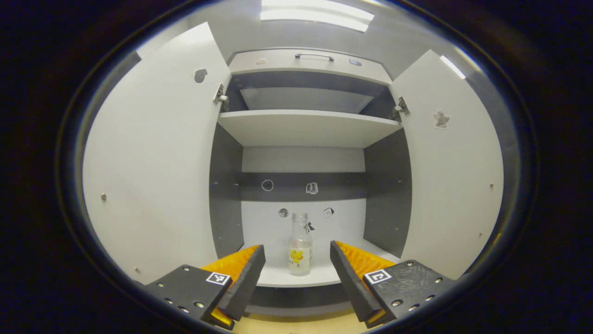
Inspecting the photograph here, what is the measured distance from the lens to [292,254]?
30.0cm

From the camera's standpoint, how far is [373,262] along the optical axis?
89 mm

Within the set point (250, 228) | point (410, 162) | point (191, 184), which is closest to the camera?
point (191, 184)

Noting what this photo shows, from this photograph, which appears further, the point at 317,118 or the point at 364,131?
the point at 364,131

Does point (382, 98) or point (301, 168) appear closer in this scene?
point (382, 98)

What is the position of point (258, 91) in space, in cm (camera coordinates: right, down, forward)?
(-12.9, -30.2, 43.0)

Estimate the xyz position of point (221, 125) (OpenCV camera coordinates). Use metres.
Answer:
(-0.207, -0.139, 0.356)

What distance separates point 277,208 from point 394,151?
47.4 centimetres

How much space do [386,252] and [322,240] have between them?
0.268m

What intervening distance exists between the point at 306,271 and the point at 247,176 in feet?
1.423

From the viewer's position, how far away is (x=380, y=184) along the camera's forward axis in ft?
1.554

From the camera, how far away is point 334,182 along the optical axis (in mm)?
575

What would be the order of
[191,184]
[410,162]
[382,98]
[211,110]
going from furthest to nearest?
[382,98] > [410,162] > [211,110] > [191,184]

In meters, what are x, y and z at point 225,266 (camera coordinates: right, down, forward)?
(-0.061, 0.094, 0.091)

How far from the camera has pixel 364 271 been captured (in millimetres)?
81

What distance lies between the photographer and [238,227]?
482mm

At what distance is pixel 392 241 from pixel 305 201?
36.8 cm

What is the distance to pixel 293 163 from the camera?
0.576 m

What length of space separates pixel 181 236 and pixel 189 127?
0.676 ft

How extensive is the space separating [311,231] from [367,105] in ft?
2.035

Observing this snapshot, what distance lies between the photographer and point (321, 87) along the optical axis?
0.409m

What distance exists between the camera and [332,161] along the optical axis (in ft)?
1.925

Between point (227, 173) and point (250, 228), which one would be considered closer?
point (227, 173)
